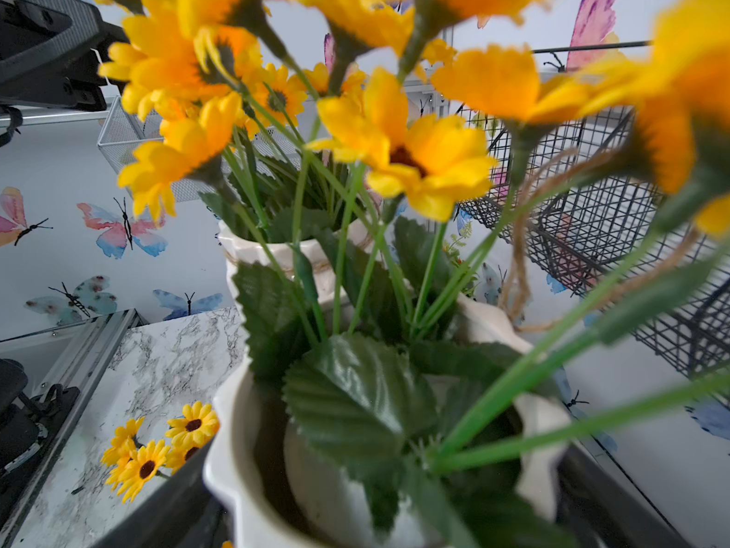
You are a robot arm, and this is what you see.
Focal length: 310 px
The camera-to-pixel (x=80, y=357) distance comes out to 0.63 meters.
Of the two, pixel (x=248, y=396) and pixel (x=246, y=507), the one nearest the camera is pixel (x=246, y=507).
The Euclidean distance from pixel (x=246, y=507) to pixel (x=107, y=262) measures 0.81 meters.
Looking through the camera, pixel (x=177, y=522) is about 0.07 meters away.
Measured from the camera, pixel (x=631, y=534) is 0.06 meters away.
